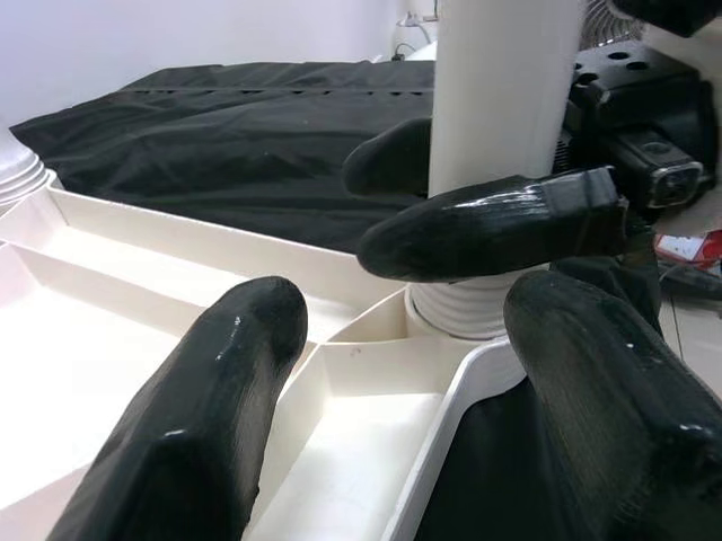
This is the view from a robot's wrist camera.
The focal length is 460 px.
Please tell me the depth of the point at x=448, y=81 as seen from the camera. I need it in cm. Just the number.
12.3
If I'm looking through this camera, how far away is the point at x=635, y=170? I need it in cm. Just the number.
11.8
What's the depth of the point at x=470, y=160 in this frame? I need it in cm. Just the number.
12.9
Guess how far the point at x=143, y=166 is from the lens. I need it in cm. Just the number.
38.3
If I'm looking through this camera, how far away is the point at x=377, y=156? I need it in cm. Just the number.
18.5
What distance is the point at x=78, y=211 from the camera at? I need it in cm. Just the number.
30.7
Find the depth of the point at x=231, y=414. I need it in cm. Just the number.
6.1
